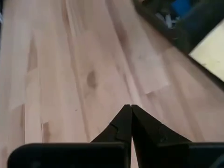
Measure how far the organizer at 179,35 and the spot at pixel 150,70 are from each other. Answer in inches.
2.4 inches.

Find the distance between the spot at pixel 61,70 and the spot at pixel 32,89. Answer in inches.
3.0 inches.

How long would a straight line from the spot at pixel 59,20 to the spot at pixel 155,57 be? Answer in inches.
9.6 inches.

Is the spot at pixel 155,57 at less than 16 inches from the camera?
Yes.

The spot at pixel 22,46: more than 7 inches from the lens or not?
Yes.

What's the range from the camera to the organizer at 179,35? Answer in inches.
6.7 inches.

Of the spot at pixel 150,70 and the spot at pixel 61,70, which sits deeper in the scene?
The spot at pixel 61,70.

